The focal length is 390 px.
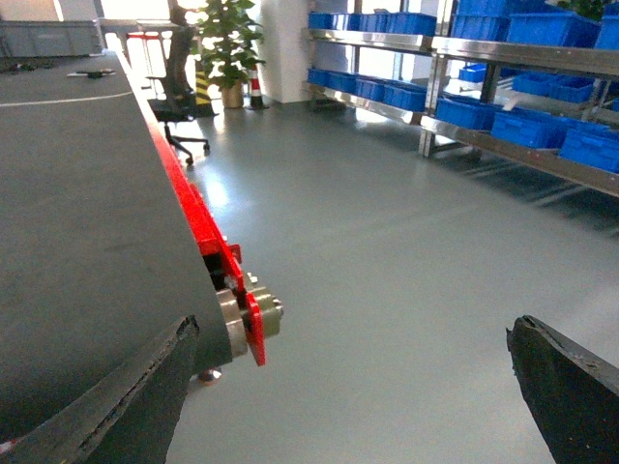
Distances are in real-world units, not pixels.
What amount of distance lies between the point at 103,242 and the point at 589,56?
2379 mm

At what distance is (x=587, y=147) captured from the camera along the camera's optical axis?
84.15 inches

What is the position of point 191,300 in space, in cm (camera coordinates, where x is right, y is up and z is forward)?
(-14.5, -6.9, 45.1)

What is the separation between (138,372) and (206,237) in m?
0.510

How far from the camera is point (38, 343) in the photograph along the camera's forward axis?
39.1 cm

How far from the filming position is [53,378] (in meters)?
0.371

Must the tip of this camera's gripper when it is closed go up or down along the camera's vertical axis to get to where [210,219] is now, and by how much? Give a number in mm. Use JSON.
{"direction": "up", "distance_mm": 56}

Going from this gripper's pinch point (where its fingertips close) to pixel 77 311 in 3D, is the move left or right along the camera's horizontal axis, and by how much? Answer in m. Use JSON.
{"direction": "left", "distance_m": 0.272}

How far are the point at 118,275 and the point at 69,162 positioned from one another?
50.8cm

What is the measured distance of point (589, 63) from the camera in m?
1.952

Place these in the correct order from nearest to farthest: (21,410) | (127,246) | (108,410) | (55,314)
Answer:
(108,410) < (21,410) < (55,314) < (127,246)

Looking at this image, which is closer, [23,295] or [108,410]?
[108,410]

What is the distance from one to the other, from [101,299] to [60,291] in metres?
0.055

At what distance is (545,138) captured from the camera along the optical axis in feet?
7.755

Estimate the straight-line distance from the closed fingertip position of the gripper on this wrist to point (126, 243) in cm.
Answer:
53.1

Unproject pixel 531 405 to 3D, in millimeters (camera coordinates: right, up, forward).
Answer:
(67, -51, 120)

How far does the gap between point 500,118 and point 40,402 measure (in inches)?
107.91

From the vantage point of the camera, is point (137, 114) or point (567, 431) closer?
point (567, 431)

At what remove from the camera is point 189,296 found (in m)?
0.456

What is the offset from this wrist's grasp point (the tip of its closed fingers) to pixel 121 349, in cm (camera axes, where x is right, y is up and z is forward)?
(-20.8, -8.8, 29.6)

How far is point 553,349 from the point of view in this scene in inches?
3.32

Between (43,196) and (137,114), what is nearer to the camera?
(43,196)

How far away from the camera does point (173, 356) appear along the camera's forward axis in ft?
0.275

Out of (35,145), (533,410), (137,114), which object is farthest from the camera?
(137,114)

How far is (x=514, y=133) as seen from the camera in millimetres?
2426

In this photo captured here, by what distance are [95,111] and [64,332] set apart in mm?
1067

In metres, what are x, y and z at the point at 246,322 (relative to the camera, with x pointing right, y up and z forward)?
(-0.083, -0.097, 0.464)
